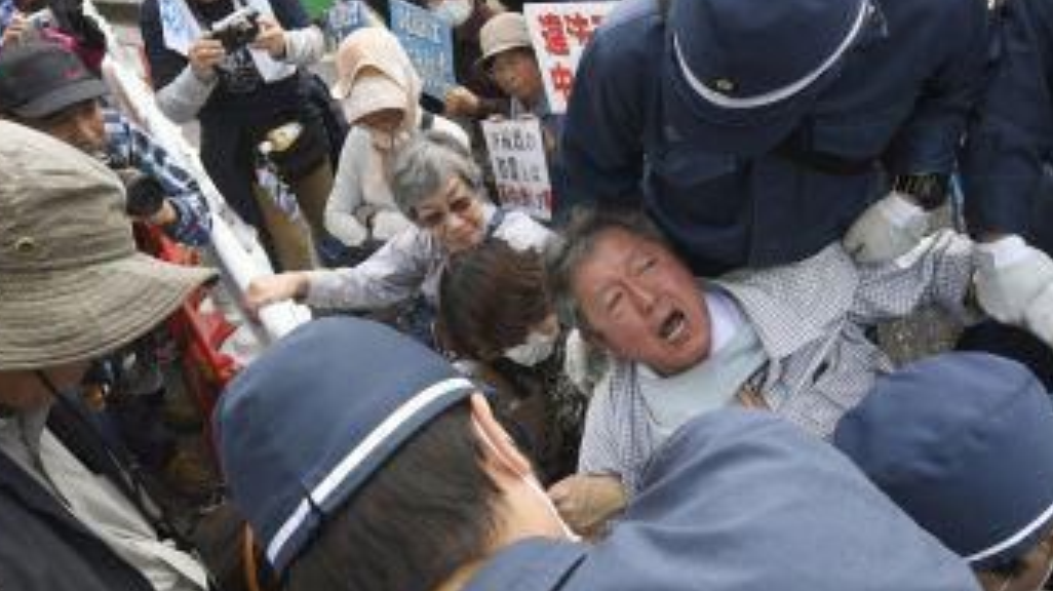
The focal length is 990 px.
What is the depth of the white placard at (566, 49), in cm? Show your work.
Endpoints: (605, 1), (553, 114)
Actual size ≈ 41.4 cm
Apparent size = sqrt((605 - 553)^2 + (114 - 1)^2) = 124 px
Distance = focal length * actual size / apparent size = 990 * 41.4 / 124 = 330.5 cm
